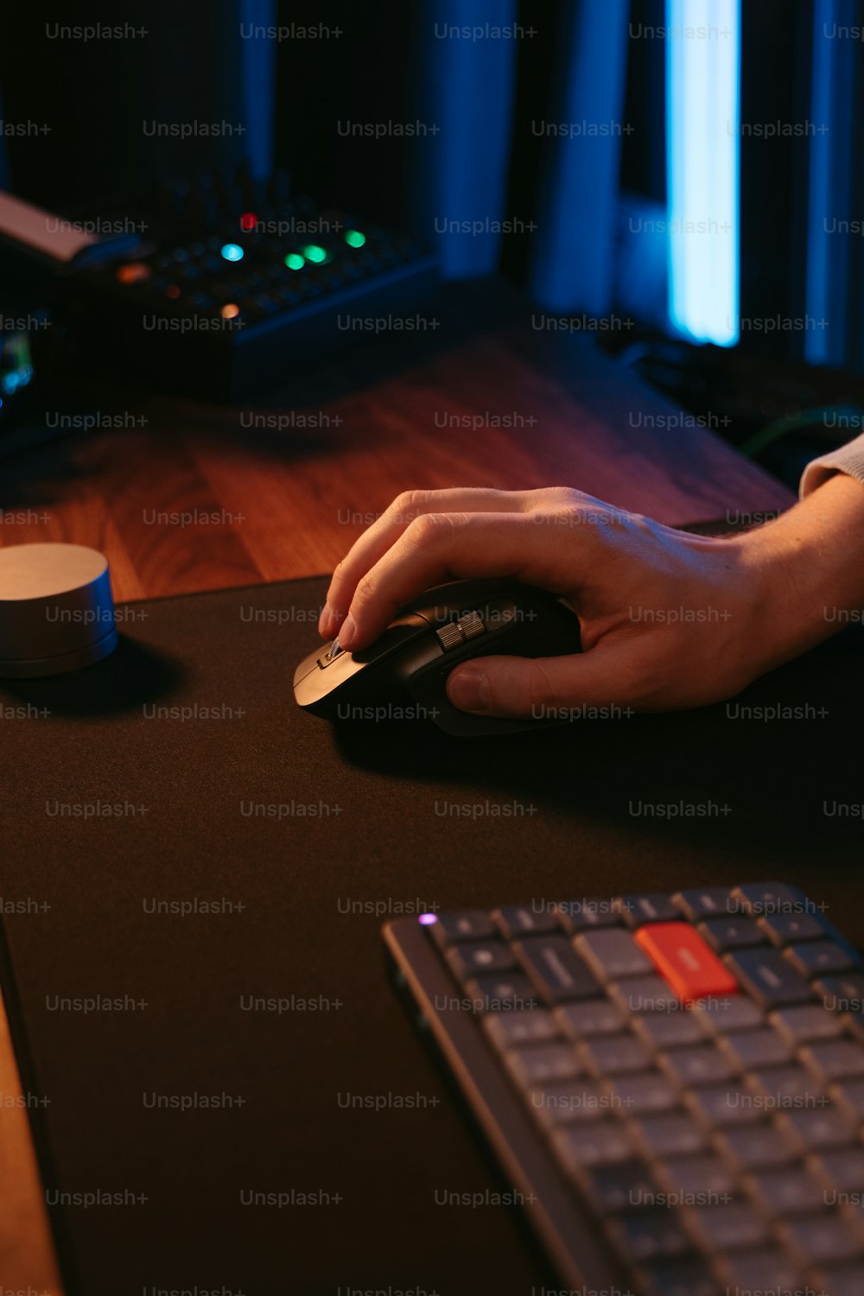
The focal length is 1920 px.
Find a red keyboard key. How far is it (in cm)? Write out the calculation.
Location: (685, 961)
Edges: (640, 927), (736, 993)
Apparent size = sqrt((736 - 640)^2 + (993 - 927)^2) = 116 px
Physical size: about 3.6 cm
Depth = focal length * physical size / apparent size = 1920 * 3.6 / 116 = 59.6 cm
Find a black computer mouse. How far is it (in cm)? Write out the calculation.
Location: (434, 656)
Edges: (297, 700), (574, 612)
Apparent size = sqrt((574 - 297)^2 + (700 - 612)^2) = 291 px
Physical size: about 11.3 cm
Depth = focal length * physical size / apparent size = 1920 * 11.3 / 291 = 74.6 cm
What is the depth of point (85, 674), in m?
0.799
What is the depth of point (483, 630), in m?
0.740
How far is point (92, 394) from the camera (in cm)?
109.1
